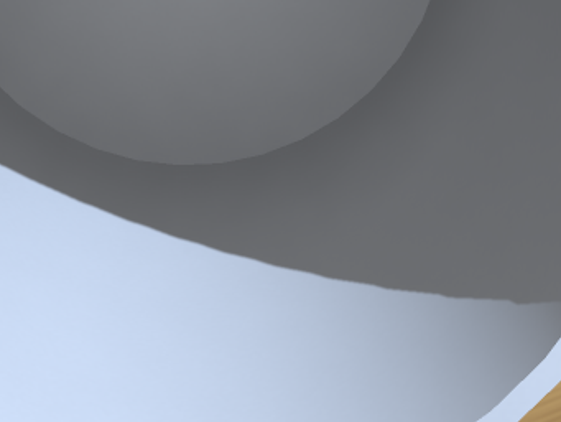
> How far is pixel 288,58 from pixel 94,28? I need it in centimetres. No need to be exact.
About 3 centimeters.
> How far from pixel 76,381 is pixel 227,178? I need it in centimetres. No need to be exact.
About 6 centimeters.
> How far is the mug at pixel 145,134 from where the picture was taken? I need it in centimetres. No need to be exact.
About 19 centimeters.
> Tell me the distance from the viewpoint to pixel 61,75. I need it in centimetres. No need to be exact.
About 19 centimeters.
